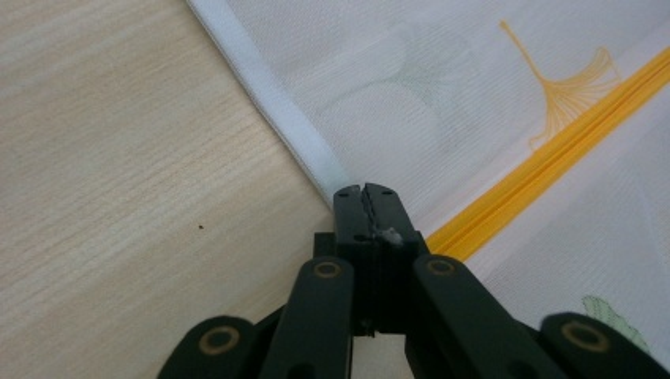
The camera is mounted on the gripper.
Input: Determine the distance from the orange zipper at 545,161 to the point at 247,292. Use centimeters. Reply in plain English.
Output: The orange zipper at 545,161 and the point at 247,292 are 14.3 cm apart.
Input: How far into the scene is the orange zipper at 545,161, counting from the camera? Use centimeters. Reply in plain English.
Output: The z-distance from the camera to the orange zipper at 545,161 is 15.9 cm.
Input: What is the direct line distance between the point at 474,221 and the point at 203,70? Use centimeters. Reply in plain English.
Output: Straight-line distance, the point at 474,221 to the point at 203,70: 12.2 cm.
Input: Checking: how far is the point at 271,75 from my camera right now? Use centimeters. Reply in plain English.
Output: The point at 271,75 has a depth from the camera of 13.1 cm.
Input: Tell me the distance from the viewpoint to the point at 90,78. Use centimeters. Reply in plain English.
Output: The image puts the point at 90,78 at a depth of 11.8 cm.
